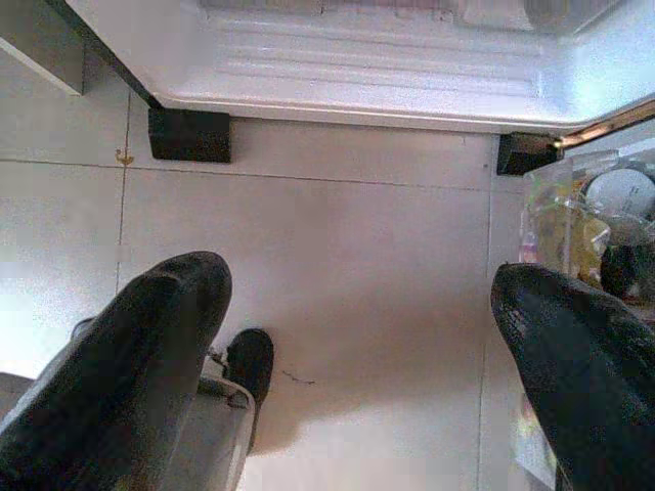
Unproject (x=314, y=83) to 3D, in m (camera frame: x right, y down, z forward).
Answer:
(-0.019, -0.217, 0.572)

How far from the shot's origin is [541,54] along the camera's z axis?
59.0cm

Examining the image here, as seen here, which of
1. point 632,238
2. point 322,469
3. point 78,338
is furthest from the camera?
point 322,469

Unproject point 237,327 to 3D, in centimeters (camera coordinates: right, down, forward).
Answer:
(-14.0, 13.5, 64.4)

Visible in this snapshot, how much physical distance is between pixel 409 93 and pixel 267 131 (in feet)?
0.738

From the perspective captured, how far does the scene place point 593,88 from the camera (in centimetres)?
56.4

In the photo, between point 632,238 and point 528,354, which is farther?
point 632,238

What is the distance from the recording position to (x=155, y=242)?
63.7 centimetres

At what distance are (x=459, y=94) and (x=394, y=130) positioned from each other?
0.119m

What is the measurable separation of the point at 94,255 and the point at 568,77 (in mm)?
742

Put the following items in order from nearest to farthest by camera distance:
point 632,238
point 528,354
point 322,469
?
1. point 528,354
2. point 632,238
3. point 322,469

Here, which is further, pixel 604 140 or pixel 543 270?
pixel 604 140

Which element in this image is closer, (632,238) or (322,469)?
(632,238)

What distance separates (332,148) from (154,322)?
0.618 meters

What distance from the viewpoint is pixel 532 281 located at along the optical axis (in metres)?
0.087

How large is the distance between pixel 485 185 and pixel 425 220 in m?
0.116

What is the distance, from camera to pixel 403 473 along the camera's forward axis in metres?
0.657

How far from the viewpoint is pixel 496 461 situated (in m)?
0.668

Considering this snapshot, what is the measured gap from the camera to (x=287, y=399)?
2.122ft

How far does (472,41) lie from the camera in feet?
1.908

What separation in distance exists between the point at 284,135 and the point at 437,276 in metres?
0.334

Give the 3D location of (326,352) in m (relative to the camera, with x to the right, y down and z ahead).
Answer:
(-0.002, 0.175, 0.653)

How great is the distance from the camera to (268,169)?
65.7 centimetres
